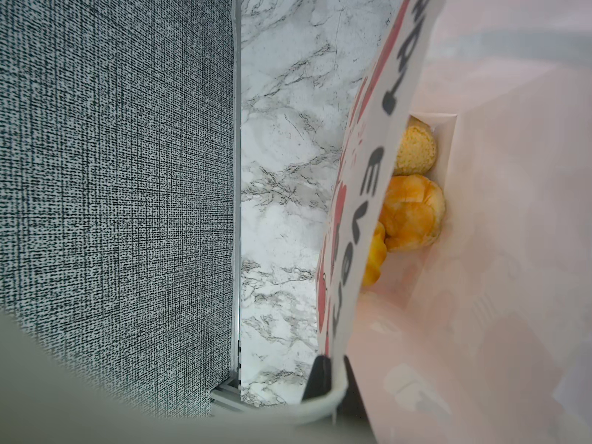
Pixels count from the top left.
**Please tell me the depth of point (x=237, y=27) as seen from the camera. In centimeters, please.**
43.4 centimeters

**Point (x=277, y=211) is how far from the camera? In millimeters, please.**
392 millimeters

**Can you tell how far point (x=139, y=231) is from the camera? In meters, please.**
0.366 meters

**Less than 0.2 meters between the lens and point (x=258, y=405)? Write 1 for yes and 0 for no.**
0

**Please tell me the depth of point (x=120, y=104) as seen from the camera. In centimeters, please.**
34.2 centimeters

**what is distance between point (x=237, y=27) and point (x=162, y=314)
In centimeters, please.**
44.6 centimeters

